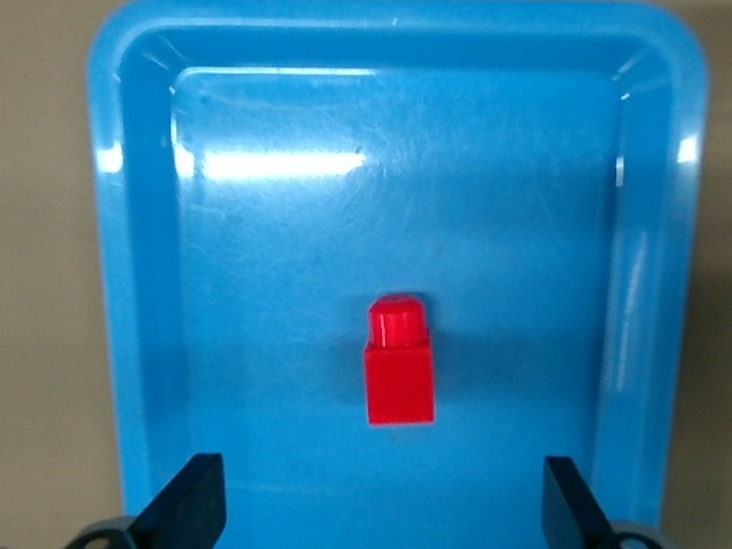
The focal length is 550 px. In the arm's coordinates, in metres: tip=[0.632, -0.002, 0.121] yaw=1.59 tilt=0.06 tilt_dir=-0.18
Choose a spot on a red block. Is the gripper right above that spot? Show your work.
Red block: at (399, 350)
Going straight down, the gripper lands at: (397, 391)
Offset right in the picture ≈ 0.002 m
Offset up in the picture ≈ 0.019 m
Picture right, in the arm's axes = (cos(yaw), sin(yaw)) = (cos(1.59), sin(1.59)) = (-0.019, 1.000)
Picture up, in the arm's axes = (-sin(yaw), cos(yaw)) = (-1.000, -0.019)
Move = offset right × picture right + offset up × picture up = 0.002 × (-0.019, 1.000) + 0.019 × (-1.000, -0.019) = (-0.019, 0.002) m
Goal = tip + move = (0.632, -0.002) + (-0.019, 0.002) = (0.613, 0.000) m
Length of the move = √((-0.019)² + 0.002²) = 0.019 m
Lined up (within 0.02 m)? 0.019 < 0.02, so yes
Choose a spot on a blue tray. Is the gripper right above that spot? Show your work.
Blue tray: at (310, 157)
Going straight down, the gripper lands at: (397, 391)
Offset right in the picture ≈ -0.040 m
Offset up in the picture ≈ 0.107 m
Picture right, in the arm's axes = (cos(yaw), sin(yaw)) = (cos(1.59), sin(1.59)) = (-0.019, 1.000)
Picture up, in the arm's axes = (-sin(yaw), cos(yaw)) = (-1.000, -0.019)
Move = offset right × picture right + offset up × picture up = -0.040 × (-0.019, 1.000) + 0.107 × (-1.000, -0.019) = (-0.106, -0.042) m
Goal = tip + move = (0.632, -0.002) + (-0.106, -0.042) = (0.526, -0.044) m
Length of the move = √((-0.106)² + (-0.042)²) = 0.114 m
Lined up (within 0.02 m)? 0.114 ≥ 0.02, so no
